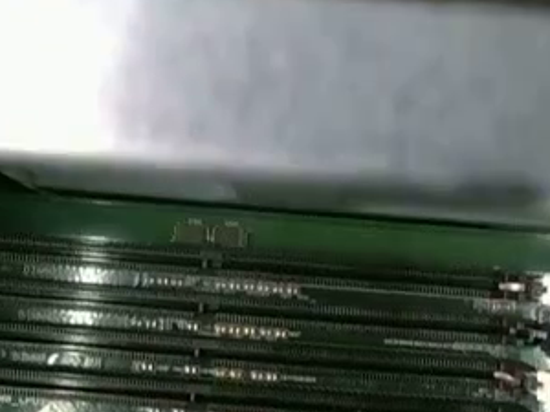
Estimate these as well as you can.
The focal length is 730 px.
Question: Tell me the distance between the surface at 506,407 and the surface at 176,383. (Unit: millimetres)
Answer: Estimated: 77 mm.

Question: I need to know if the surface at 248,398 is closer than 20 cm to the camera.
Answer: yep

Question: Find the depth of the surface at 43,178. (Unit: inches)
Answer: The depth is 6.8 in.

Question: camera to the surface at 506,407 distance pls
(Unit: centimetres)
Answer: It's 16.7 cm away.

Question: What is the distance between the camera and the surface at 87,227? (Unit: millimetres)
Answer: 175 mm.

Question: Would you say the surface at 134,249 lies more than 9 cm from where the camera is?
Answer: yep

